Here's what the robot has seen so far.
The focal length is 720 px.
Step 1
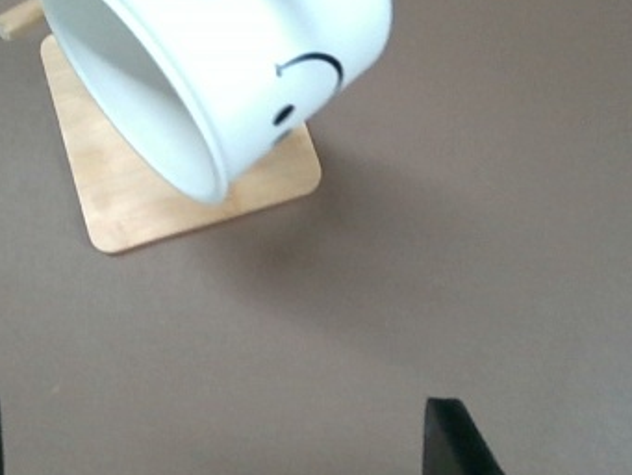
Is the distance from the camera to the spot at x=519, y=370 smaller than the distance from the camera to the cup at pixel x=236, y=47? No
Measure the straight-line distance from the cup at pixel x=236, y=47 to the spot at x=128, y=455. Approximately 0.334 m
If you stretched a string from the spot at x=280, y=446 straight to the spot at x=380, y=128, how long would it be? Approximately 0.223 m
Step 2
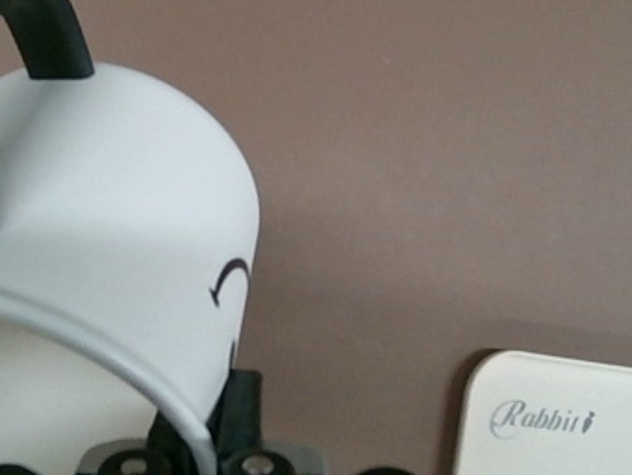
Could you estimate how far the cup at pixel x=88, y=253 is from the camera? Approximately 0.138 m
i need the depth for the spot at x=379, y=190 Approximately 0.488 m
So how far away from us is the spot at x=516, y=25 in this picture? Approximately 0.522 m
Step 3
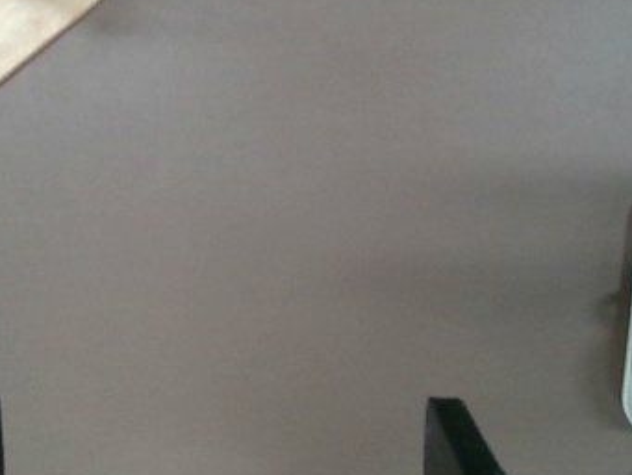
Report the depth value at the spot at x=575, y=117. Approximately 0.624 m
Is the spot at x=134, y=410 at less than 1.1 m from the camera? Yes
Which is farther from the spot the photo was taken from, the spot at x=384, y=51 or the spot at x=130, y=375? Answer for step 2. The spot at x=384, y=51
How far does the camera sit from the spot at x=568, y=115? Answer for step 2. Approximately 0.541 m
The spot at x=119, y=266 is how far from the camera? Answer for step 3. Approximately 0.632 m
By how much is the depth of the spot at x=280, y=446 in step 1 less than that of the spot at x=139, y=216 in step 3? 0.155 m
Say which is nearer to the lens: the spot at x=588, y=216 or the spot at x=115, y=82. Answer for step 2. The spot at x=115, y=82
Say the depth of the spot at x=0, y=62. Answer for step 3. Approximately 0.590 m
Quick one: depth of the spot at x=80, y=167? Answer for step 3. Approximately 0.616 m
